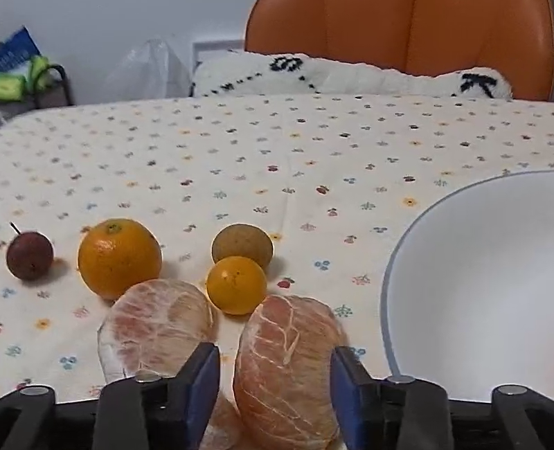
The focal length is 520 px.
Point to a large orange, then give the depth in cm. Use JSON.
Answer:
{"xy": [120, 257], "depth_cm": 22.0}

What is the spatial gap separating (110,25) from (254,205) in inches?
64.39

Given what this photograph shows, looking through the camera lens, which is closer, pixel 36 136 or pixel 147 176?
pixel 147 176

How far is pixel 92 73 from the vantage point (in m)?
1.77

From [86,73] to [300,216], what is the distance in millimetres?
1739

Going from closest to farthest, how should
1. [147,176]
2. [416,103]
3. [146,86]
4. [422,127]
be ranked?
[147,176] → [422,127] → [416,103] → [146,86]

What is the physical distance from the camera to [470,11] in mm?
648

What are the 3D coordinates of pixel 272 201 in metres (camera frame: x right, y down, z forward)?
(-0.003, -0.014, 0.298)

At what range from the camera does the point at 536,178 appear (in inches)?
9.00

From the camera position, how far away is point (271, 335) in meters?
0.18

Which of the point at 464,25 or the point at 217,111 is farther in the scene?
the point at 464,25

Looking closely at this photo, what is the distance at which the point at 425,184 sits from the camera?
0.31m

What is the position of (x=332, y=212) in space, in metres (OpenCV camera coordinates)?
(0.031, -0.007, 0.288)

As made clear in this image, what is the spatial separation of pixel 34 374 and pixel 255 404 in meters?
0.10

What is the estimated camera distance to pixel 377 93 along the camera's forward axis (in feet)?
2.21

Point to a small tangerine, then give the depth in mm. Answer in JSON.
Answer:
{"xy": [235, 285], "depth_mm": 211}

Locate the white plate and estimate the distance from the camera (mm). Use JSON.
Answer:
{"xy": [501, 247], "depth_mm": 213}

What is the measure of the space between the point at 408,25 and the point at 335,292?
24.72 inches

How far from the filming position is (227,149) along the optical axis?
37.1 cm

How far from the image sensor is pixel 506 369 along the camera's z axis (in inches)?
6.93
